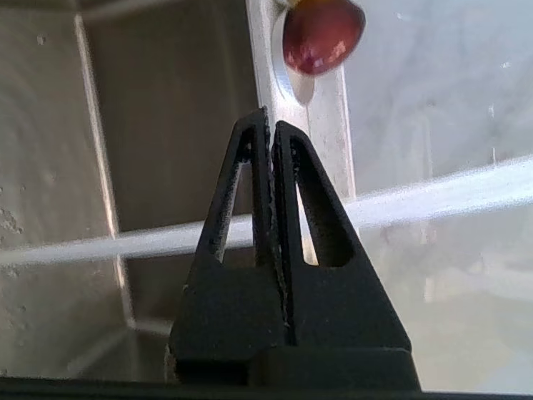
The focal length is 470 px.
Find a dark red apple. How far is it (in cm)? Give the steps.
Position in the image: (326, 21)
Opposite edges: (288, 66), (349, 0)
Size in the image = sqrt((349 - 288)^2 + (66 - 0)^2) = 90 px
True size: about 9.0 cm
Distance = focal length * true size / size in the image = 470 * 9.0 / 90 = 47.0 cm
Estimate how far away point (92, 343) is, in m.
0.536
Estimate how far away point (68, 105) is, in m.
0.535
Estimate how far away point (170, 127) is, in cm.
53.2
